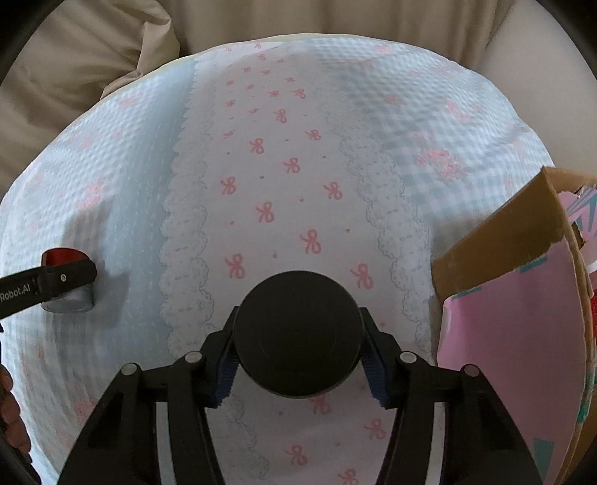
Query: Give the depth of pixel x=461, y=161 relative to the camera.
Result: Pixel x=461, y=161 lies at roughly 15.8 cm from the camera.
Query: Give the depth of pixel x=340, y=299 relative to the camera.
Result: Pixel x=340, y=299 lies at roughly 9.0 cm from the camera.
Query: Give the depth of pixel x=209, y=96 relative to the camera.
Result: Pixel x=209, y=96 lies at roughly 20.2 cm from the camera.
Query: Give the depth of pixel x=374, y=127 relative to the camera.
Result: Pixel x=374, y=127 lies at roughly 17.2 cm from the camera.
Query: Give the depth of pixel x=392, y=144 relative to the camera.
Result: Pixel x=392, y=144 lies at roughly 16.4 cm from the camera.
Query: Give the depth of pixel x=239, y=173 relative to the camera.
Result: Pixel x=239, y=173 lies at roughly 15.6 cm from the camera.
